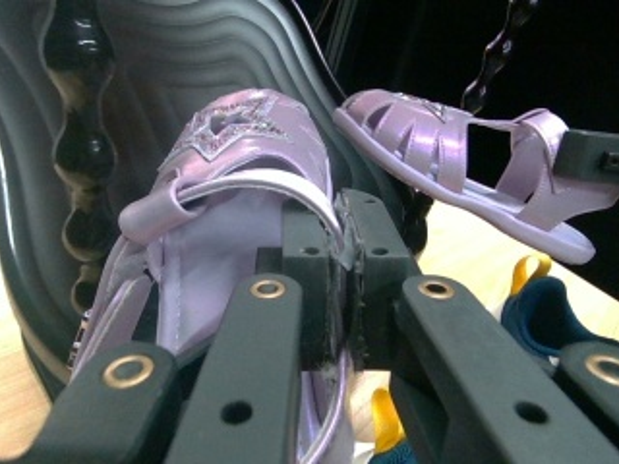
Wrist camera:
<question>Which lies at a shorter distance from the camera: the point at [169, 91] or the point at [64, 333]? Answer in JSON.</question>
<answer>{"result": "point at [64, 333]"}</answer>
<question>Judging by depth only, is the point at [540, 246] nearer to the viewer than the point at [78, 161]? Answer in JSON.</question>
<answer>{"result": false}</answer>
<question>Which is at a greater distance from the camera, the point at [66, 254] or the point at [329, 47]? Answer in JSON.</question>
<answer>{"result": "point at [329, 47]"}</answer>
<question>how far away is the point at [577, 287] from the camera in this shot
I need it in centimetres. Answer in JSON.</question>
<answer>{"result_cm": 52}</answer>
